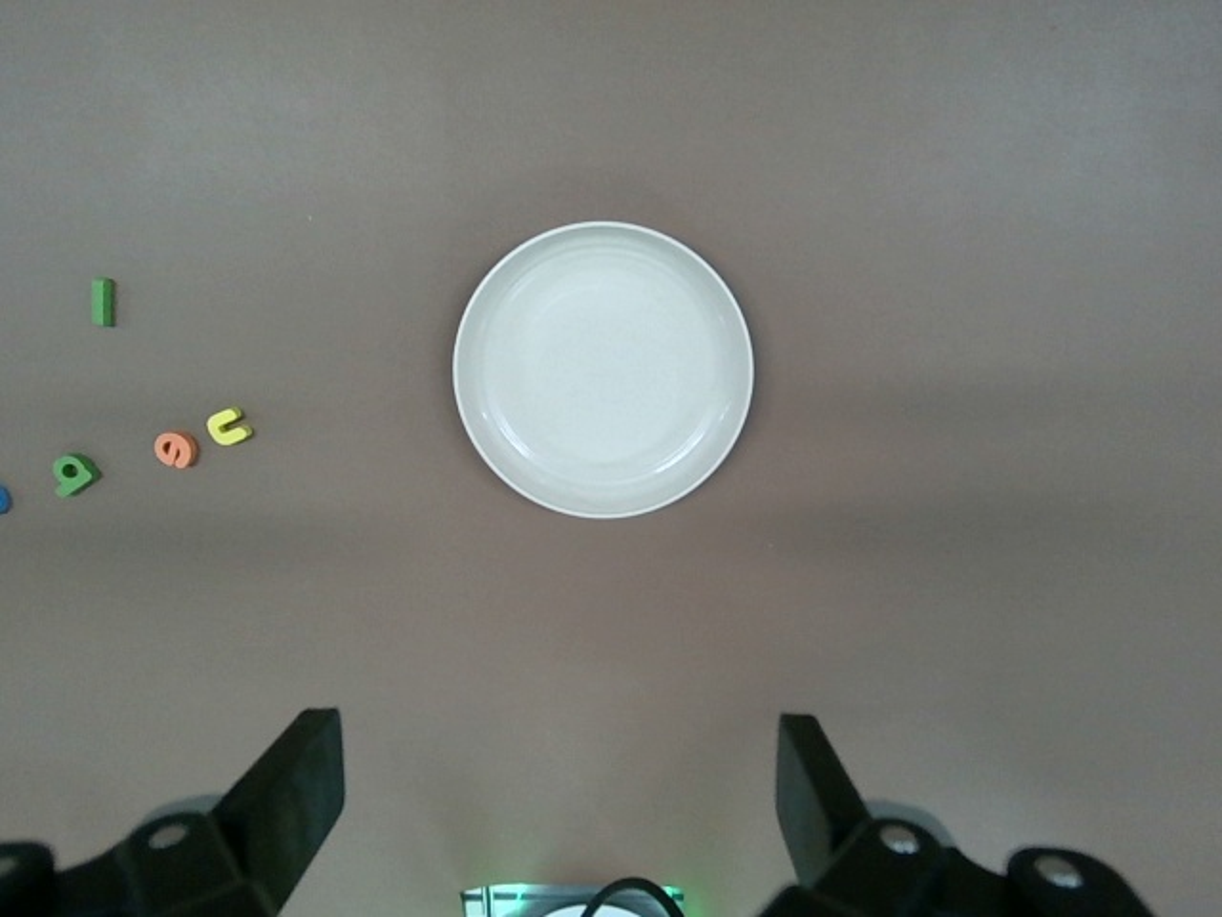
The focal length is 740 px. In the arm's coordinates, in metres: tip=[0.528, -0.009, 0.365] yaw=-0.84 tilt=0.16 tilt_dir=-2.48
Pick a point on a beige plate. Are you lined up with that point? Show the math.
Beige plate: at (606, 369)
Going straight down, the gripper lands at: (600, 403)
Gap right in the image ≈ 0.004 m
Gap up in the image ≈ 0.023 m
Image right, in the arm's axes = (cos(yaw), sin(yaw)) = (cos(-0.84), sin(-0.84)) = (0.667, -0.745)
Image up, in the arm's axes = (-sin(yaw), cos(yaw)) = (0.745, 0.667)
Move = gap right × image right + gap up × image up = 0.004 × (0.667, -0.745) + 0.023 × (0.745, 0.667) = (0.020, 0.012) m
New position = tip + move = (0.528, -0.009) + (0.020, 0.012) = (0.548, 0.003) m
Length of the move = √(0.020² + 0.012²) = 0.023 m
Lined up (within 0.02 m)? 0.023 ≥ 0.02, so no
